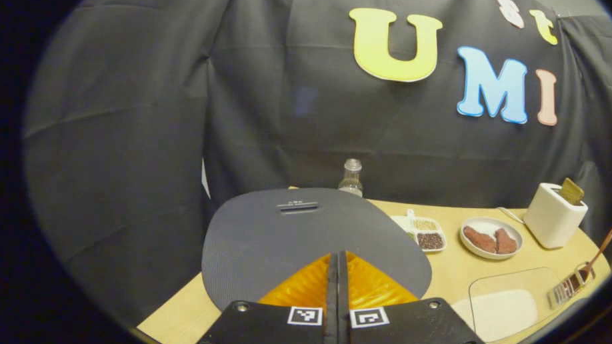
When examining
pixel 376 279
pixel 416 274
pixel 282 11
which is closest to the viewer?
pixel 376 279

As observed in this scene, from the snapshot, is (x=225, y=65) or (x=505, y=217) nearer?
(x=505, y=217)

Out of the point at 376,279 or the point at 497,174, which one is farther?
the point at 497,174

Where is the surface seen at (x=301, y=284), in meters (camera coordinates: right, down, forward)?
(-0.006, 0.077, 0.113)

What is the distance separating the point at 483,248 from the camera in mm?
354

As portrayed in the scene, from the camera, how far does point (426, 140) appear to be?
2.137ft

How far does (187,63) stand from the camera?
1.966 feet

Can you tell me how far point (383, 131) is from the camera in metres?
0.671

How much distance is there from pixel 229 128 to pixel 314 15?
584 millimetres

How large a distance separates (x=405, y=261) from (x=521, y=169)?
3.135ft

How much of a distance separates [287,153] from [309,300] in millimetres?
690

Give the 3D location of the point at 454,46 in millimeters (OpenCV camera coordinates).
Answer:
(530, -515, 505)

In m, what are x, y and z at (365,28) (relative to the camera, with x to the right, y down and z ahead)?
(0.184, -0.556, 0.552)

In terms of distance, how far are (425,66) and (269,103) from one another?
562mm

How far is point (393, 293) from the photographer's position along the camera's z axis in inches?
3.63

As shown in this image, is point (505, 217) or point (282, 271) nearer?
point (282, 271)

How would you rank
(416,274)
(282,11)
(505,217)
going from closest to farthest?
(416,274) < (505,217) < (282,11)

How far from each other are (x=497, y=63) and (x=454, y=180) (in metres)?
0.586

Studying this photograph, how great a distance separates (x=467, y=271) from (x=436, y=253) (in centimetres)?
9.8

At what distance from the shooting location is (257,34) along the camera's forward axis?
0.632 m

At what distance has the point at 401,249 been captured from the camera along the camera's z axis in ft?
0.575

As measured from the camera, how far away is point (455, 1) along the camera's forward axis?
0.421m

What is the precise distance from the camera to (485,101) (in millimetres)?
542
